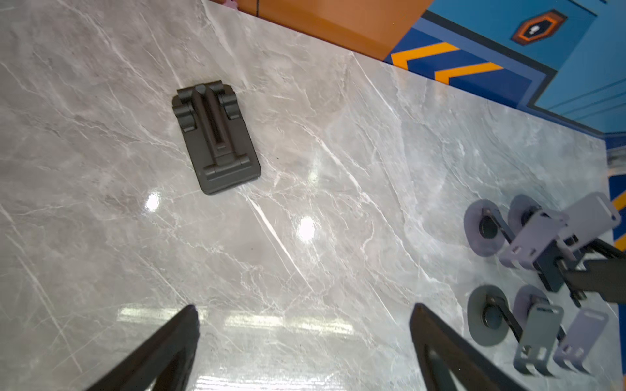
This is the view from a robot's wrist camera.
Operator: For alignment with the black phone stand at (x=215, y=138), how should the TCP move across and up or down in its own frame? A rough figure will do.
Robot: left: 97 millimeters / up: 30 millimeters
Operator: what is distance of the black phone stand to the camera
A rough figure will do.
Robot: 234 millimeters
